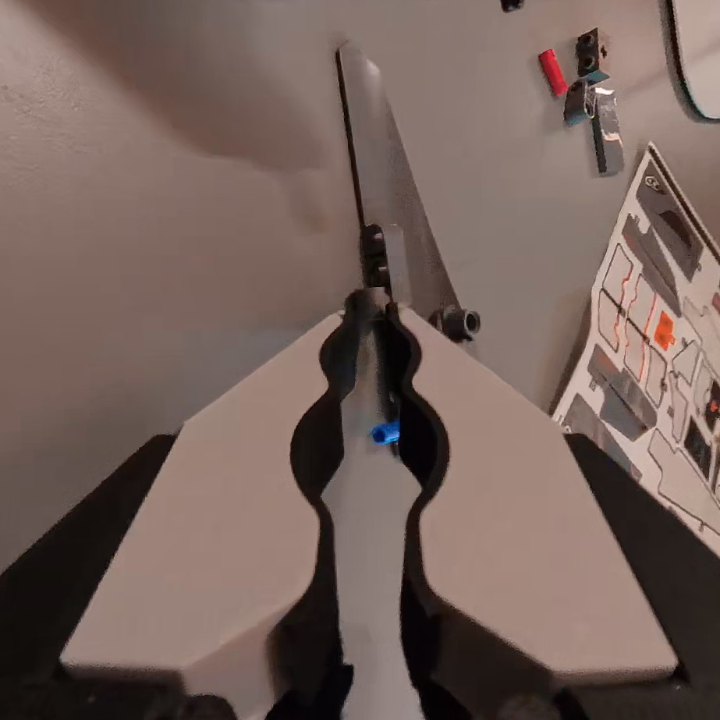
Of the surface at <63, 377> and the sticker sheet at <677, 355>, the one nearer the lens is the surface at <63, 377>.
The camera sees the surface at <65, 499> at a depth of 112 millimetres.
The estimated depth of the surface at <592, 347> from the camera is 224 millimetres.
The surface at <41, 384> has a depth from the camera of 111 millimetres.
Measured from the camera, the surface at <445, 63> is 189 millimetres away.
Measured from the camera, the farther of the surface at <597, 629> and the surface at <133, 379> is the surface at <133, 379>.
